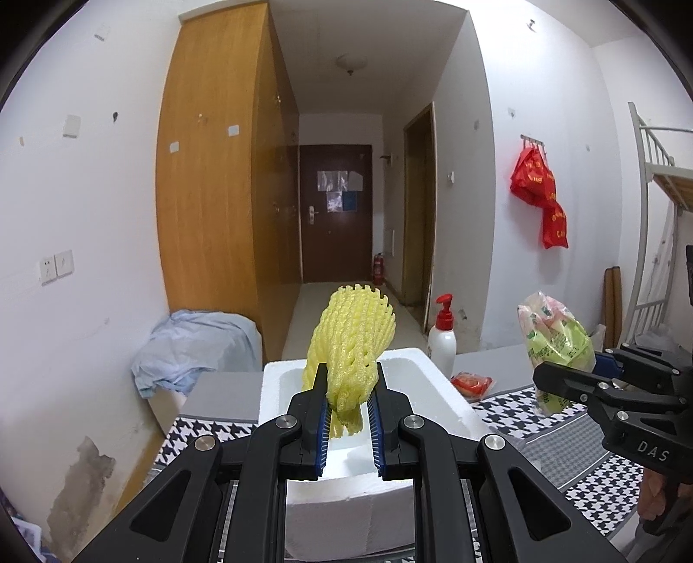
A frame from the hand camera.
- Quick check: how far is point (199, 113) from point (144, 181) in centimeters? Digits only.
= 46.4
- Quick check: how far is point (413, 351) from point (165, 229) in centimeters? Digits only.
= 146.9
- Quick check: how far is point (277, 317) from point (532, 193) in centimeters? Digits only.
= 185.4
- What's the z-distance of point (199, 113) from the camera in centimeters? Digits only.
= 99.0
- Tell me the distance from the viewpoint to point (277, 317). (Unit: centimeters) Digits only.
= 189.9
- Depth reading at point (144, 181) in centimeters? Digits only.
= 98.4
- What depth would a depth sensor at the camera report for point (184, 178) in centimeters? Digits only.
= 110.5
- is point (165, 229) further away than 200 centimeters from cam
= No.
